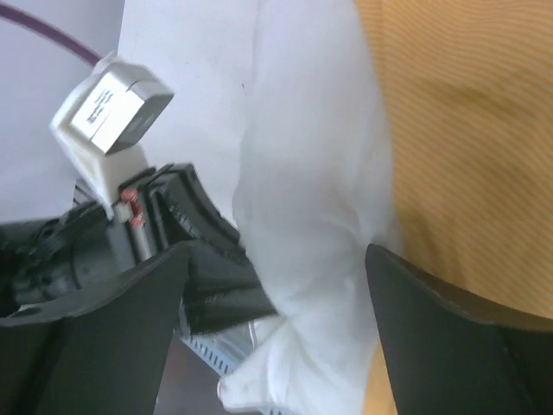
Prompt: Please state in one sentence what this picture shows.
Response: The picture shows two dark gripper fingers near a length of rumpled white material, with black and white equipment on the left and an orange-brown surface on the right.

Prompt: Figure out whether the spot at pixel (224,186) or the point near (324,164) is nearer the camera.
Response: the point near (324,164)

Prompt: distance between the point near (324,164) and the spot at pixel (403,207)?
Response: Roughly 3.9 centimeters.

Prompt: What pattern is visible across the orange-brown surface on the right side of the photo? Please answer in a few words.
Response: Faint, darker bands

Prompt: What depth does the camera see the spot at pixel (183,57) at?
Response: It's about 49.2 centimeters away.

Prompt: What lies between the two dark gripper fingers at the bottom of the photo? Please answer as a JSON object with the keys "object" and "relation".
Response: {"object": "rumpled white material", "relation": "between the two gripper fingers"}

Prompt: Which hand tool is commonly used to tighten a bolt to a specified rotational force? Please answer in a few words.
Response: A torque wrench

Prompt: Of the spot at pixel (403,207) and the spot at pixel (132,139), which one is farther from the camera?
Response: That's the spot at pixel (132,139).

